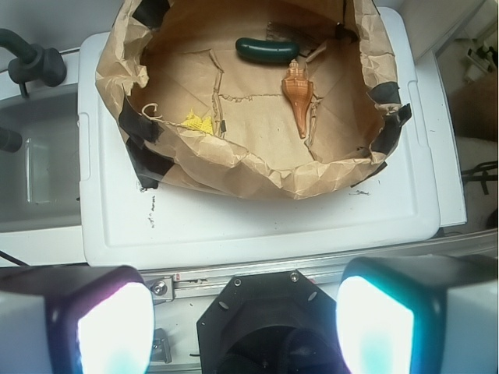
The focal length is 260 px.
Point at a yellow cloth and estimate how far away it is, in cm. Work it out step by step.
Location: (205, 124)
Opposite edges: (186, 117), (212, 128)
Apparent span = √((212 - 186)² + (128 - 117)²) = 28 px
True span ≈ 3.3 cm
Depth = focal length × true span / apparent span = 260 × 3.3 / 28 = 30.6 cm
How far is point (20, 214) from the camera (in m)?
0.292
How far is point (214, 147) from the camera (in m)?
0.187
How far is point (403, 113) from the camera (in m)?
0.190
